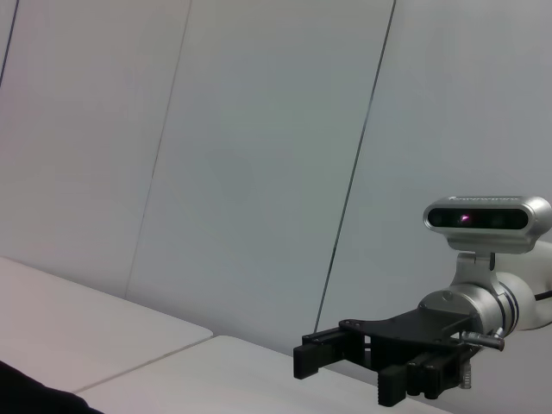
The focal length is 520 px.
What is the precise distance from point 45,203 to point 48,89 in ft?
0.771

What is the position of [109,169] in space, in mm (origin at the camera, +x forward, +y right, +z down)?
(1037, -314, -80)

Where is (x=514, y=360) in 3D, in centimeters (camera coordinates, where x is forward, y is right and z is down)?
(80.3, 37.0, 22.9)

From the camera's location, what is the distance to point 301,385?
2.542 feet

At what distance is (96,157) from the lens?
41.23 inches

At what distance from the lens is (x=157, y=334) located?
84.8cm

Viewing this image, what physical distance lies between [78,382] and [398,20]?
721mm

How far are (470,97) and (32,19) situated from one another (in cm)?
88.8

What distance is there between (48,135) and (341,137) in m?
0.604

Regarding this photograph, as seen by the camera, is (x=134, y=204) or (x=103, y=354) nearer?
(x=103, y=354)

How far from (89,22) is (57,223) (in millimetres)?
410

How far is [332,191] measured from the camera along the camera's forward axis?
898 millimetres

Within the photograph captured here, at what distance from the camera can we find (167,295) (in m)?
0.992

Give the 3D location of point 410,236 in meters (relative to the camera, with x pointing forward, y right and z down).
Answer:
(0.856, 0.227, 0.044)

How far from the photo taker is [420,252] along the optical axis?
85.1 cm

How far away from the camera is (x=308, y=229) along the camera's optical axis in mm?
909

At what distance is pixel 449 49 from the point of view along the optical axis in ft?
2.780

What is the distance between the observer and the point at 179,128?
3.262 ft

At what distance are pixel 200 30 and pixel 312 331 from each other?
1.930ft
